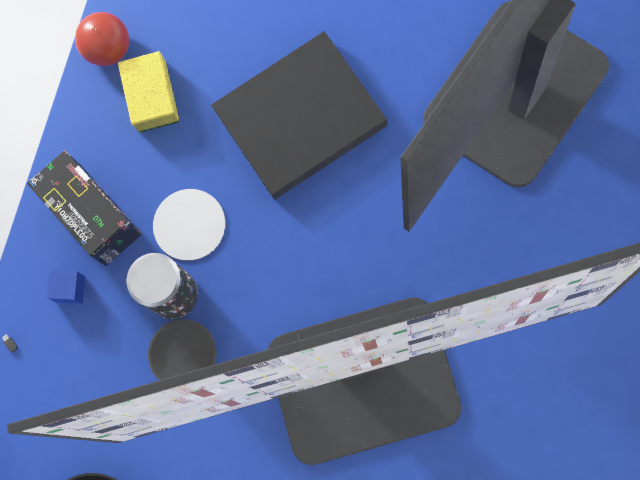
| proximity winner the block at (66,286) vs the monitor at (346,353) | The monitor. |
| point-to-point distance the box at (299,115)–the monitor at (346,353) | 0.50 meters. |
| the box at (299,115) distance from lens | 1.47 meters. |
